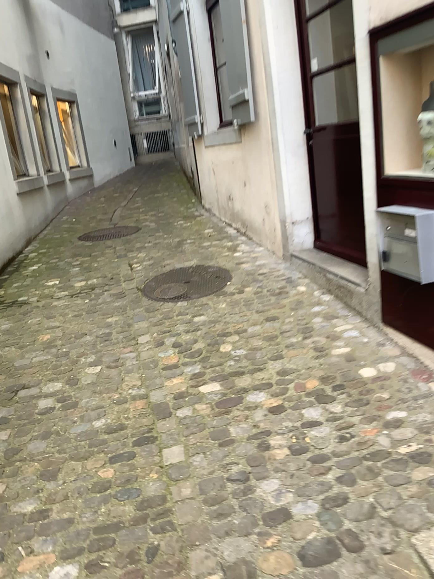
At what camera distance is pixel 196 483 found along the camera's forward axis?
192 cm

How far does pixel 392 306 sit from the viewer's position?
263 centimetres

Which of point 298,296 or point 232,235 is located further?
point 232,235

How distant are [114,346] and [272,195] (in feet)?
5.95

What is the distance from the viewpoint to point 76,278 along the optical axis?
170 inches

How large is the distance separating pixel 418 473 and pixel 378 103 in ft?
5.46

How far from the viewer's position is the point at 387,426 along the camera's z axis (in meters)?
2.06

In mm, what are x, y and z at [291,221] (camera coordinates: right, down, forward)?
(580, -531, 3920)

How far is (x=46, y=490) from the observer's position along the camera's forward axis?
6.54 ft

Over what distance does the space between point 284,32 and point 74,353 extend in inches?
102

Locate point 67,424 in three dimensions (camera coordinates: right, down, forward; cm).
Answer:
(-71, 64, 238)

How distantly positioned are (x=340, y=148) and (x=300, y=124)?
20.1 inches

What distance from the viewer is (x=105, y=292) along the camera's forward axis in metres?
3.92

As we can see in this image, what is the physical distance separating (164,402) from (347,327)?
1.14 metres

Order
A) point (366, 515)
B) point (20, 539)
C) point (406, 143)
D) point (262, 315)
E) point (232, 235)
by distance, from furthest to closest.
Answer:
point (232, 235) > point (262, 315) > point (406, 143) > point (20, 539) > point (366, 515)

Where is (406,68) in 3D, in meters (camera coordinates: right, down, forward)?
(0.91, -1.06, 2.40)

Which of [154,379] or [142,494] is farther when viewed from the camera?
[154,379]

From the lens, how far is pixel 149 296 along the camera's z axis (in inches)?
146

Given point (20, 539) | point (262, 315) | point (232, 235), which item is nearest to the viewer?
point (20, 539)

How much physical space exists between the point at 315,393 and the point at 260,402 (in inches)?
10.1

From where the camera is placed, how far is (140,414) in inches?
93.7

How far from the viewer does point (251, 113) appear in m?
4.14

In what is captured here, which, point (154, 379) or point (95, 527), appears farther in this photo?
point (154, 379)
